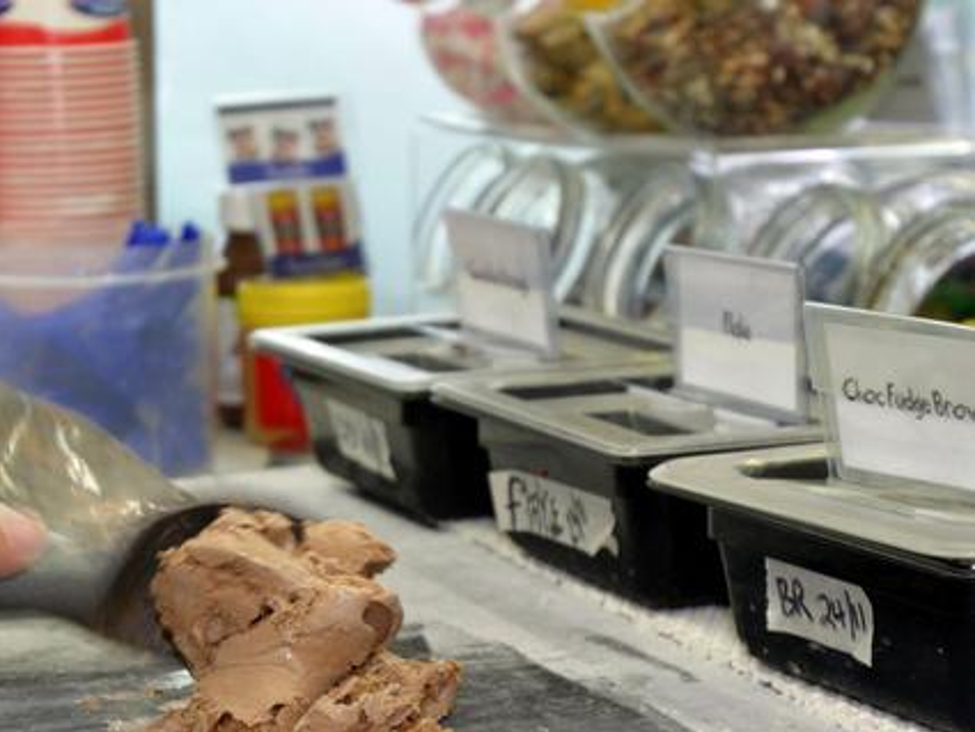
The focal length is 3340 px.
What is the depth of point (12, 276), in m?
1.629
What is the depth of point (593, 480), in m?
1.311
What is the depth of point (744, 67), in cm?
150.6
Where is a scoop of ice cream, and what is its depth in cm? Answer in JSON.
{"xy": [290, 657], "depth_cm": 118.9}
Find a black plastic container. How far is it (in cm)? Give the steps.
Location: (400, 407)
Edges: (308, 421), (666, 352)
Apparent size = √((666 - 308)² + (421 - 352)²) = 365 px
Actual size ≈ 16.1 cm
Distance = focal length · actual size / apparent size = 3340 · 16.1 / 365 = 147.3 cm
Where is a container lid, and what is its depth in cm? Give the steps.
Location: (453, 349)
Edges: (260, 349), (668, 345)
Apparent size = √((668 - 260)² + (349 - 345)²) = 408 px
Actual size ≈ 18.2 cm
Distance = focal length · actual size / apparent size = 3340 · 18.2 / 408 = 149.0 cm
